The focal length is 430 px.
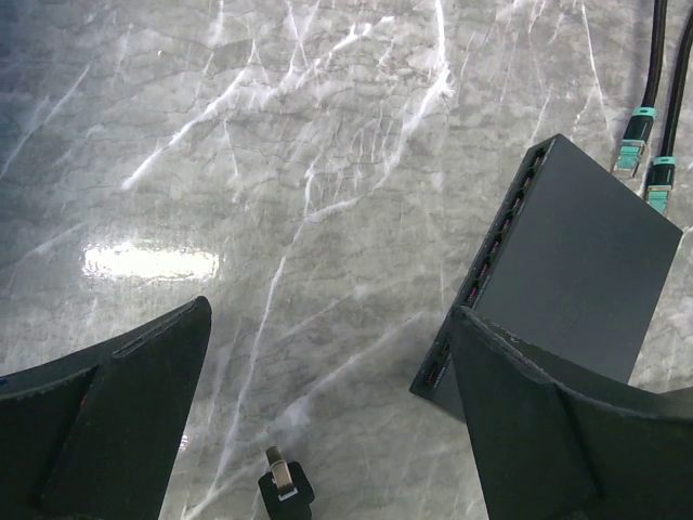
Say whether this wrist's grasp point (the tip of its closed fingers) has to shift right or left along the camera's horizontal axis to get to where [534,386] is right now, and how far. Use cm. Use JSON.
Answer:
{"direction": "right", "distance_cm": 4.3}

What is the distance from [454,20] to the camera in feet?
0.805

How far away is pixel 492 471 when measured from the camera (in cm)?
10.6

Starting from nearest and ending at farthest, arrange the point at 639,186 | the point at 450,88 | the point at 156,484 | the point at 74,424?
the point at 74,424 → the point at 156,484 → the point at 450,88 → the point at 639,186

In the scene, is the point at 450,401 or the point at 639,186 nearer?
the point at 450,401

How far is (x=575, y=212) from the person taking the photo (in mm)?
225

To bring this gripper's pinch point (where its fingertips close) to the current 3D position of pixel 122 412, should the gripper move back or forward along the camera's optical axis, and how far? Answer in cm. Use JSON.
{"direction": "back", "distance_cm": 5.6}

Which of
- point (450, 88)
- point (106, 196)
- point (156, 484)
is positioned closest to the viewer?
point (156, 484)

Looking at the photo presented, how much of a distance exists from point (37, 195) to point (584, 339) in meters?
0.267

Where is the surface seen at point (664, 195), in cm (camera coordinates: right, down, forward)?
(19.9, -4.2, 26.2)

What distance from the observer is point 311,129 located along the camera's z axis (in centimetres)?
21.5

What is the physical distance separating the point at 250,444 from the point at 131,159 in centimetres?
14.0

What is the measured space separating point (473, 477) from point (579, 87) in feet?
0.797

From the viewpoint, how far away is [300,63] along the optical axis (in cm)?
21.7

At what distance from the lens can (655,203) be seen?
0.264 m

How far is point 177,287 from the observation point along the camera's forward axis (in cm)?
19.1

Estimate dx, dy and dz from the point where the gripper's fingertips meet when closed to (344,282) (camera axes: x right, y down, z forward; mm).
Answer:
(6, -8, 63)

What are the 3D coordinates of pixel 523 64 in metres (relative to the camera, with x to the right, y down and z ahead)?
(0.109, -0.121, 0.256)

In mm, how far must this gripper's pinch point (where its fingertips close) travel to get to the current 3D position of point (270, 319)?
60

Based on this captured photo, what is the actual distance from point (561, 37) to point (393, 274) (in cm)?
19.3

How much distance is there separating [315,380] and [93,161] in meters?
0.142

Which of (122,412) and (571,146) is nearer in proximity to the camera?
(122,412)

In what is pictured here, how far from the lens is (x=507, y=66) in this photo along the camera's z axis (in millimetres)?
253

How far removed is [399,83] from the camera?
231mm

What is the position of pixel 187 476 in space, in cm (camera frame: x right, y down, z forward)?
(-6.9, 9.4, 18.5)

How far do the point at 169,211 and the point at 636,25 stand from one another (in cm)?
32.4

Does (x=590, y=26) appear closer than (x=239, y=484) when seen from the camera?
No
